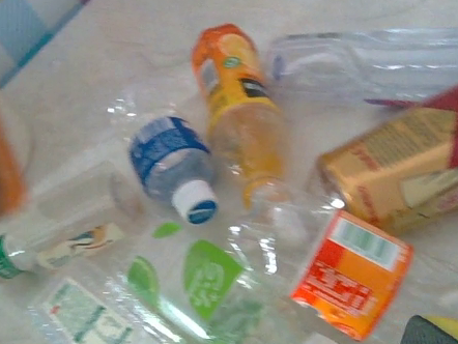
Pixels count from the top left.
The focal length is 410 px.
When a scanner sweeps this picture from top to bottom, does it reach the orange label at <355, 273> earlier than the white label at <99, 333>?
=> yes
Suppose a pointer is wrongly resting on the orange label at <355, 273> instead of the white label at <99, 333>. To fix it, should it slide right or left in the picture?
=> left
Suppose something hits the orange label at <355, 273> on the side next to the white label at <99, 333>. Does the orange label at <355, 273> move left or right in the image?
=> right
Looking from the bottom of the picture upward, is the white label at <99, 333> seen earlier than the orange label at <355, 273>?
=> yes
